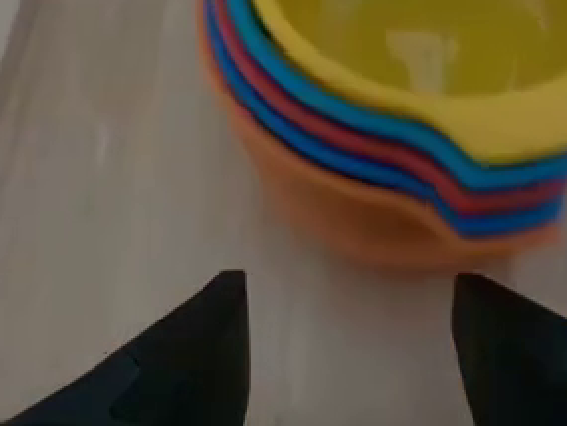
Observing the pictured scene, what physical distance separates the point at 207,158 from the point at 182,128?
12 mm

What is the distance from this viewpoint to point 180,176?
16.7cm

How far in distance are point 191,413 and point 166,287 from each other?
0.091 metres

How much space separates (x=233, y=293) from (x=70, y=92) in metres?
0.110

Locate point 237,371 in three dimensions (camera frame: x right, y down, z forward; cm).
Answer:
(-0.6, 2.2, 9.2)

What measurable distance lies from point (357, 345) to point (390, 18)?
72mm

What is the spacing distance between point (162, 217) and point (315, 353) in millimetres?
51

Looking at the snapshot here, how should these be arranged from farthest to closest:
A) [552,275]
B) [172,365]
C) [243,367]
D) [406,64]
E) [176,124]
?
[176,124] → [552,275] → [406,64] → [243,367] → [172,365]

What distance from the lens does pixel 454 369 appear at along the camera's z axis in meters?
0.144

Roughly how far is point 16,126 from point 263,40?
0.104 metres

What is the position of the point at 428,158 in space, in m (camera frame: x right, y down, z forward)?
(0.021, -0.008, 0.094)

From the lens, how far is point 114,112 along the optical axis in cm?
17.6

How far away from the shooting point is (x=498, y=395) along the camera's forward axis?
88 millimetres

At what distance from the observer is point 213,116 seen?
173 mm

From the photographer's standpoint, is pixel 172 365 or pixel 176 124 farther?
pixel 176 124

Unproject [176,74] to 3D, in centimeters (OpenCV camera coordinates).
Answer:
(-3.0, -3.8, 17.9)

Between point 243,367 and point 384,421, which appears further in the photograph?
point 384,421

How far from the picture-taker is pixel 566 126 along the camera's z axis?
0.091 metres

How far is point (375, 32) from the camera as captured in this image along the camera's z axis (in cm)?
12.8

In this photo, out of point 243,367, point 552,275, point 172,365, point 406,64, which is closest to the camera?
point 172,365

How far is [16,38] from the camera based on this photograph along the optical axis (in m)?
0.188

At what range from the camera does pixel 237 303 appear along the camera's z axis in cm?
9.1

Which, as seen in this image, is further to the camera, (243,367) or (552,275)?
(552,275)
